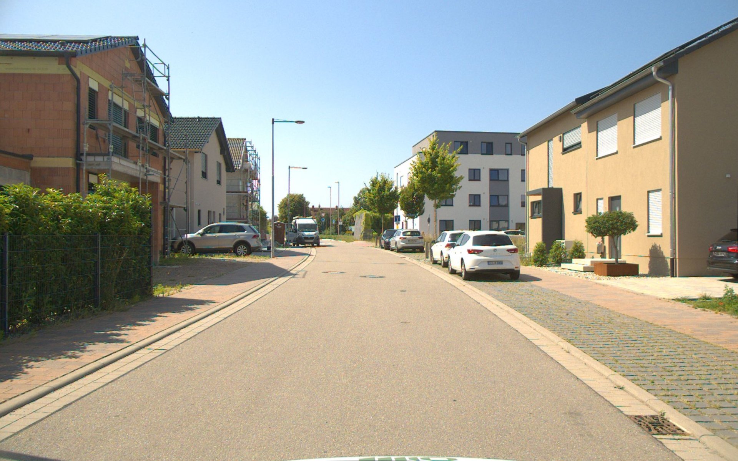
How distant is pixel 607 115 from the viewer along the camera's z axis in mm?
23246

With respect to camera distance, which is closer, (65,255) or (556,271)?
(65,255)

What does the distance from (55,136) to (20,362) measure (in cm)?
1287

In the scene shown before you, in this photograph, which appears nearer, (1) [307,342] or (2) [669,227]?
(1) [307,342]

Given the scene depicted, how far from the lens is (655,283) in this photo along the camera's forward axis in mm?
16393

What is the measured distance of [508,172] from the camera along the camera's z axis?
7269 cm

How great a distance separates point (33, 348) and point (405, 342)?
457 cm

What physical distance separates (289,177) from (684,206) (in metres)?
38.2

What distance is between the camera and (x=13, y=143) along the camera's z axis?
690 inches

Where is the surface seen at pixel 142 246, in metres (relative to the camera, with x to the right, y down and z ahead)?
(-4.62, 0.36, 12.32)

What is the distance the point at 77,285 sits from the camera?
987 centimetres

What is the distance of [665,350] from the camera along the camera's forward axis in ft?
26.0

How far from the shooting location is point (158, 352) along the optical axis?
752 cm

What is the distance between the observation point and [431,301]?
1347 centimetres

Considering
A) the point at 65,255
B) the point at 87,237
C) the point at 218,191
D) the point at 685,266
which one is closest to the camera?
the point at 65,255

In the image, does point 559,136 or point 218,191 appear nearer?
point 559,136

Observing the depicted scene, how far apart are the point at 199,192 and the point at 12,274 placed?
26410mm

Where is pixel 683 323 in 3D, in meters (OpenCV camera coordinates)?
(4.94, 1.48, 9.93)

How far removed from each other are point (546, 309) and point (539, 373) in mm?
5576

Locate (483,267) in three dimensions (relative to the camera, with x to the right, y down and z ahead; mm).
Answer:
(3254, 1159, 18590)

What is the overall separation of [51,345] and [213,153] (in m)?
31.9

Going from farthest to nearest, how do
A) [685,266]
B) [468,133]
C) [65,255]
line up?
[468,133]
[685,266]
[65,255]

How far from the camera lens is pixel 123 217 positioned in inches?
453
